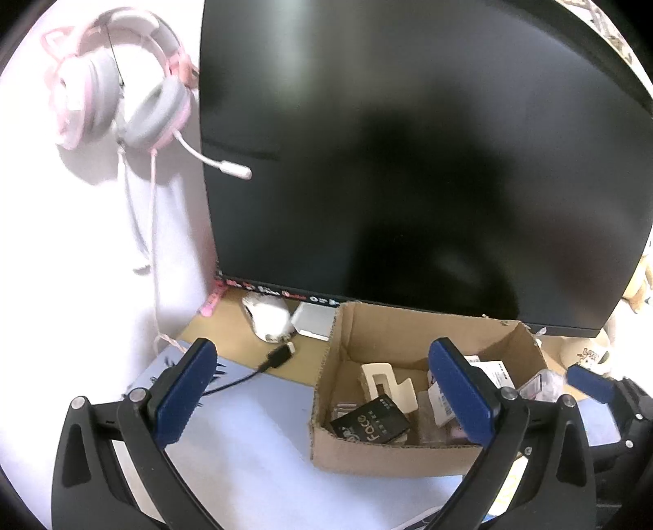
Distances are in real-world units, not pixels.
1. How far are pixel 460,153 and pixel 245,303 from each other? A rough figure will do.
Close to 0.36m.
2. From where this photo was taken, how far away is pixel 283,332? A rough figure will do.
Depth: 0.35m.
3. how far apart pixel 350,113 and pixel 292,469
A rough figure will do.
Looks like 0.33m.
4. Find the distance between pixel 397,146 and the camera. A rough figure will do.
Looks like 0.18m.
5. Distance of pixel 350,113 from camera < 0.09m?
No
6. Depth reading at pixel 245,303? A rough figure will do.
0.40m or so.
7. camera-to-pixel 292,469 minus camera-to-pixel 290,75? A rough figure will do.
It's 0.03m farther away.
